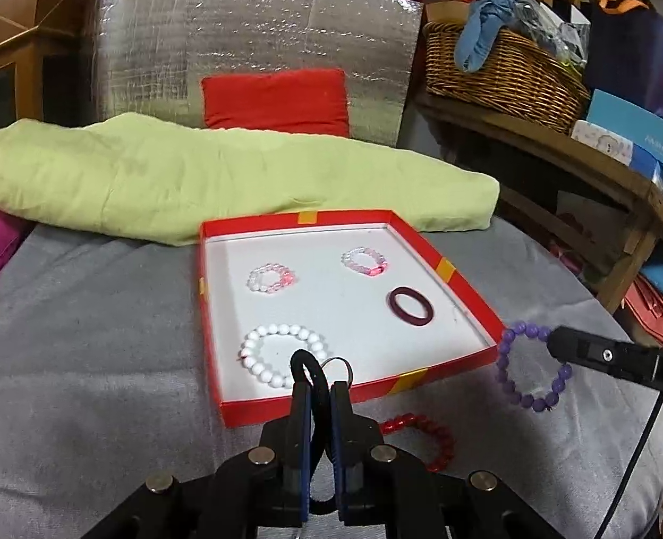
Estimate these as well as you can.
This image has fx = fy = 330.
(1) Which one is more in the foreground, the spot at 237,67 or the spot at 95,179?
Solution: the spot at 95,179
(2) The spot at 287,429 and the spot at 237,67: distance in mm? No need to be exact. Don't use digits.
Solution: nine hundred eighty-four millimetres
(3) Between the spot at 95,179 and the spot at 139,356, how far is it in mm? No need to be exact. Don't use digits.
Solution: two hundred thirty-eight millimetres
(4) Find the distance between the spot at 33,306 and the spot at 461,504. Report lengths in mm. No need to be exact. Don't use digits.
Solution: four hundred seven millimetres
(5) Please report the distance between the lens and the spot at 121,429. Report lengths in mm. No need to be exact. Don't use digits.
Solution: one hundred seventy-four millimetres
(6) Could you check if the spot at 287,429 is closer to the camera than 40 millimetres?
Solution: no
(7) In this picture, how far from the camera is the spot at 139,356 in mm? No need to be exact. Don't use digits.
Solution: two hundred thirty-two millimetres
(8) Please tell me the depth of the spot at 33,306 as seen from the camera. Report lengths in mm. No need to be exact. Don't use digits.
Solution: two hundred forty-six millimetres
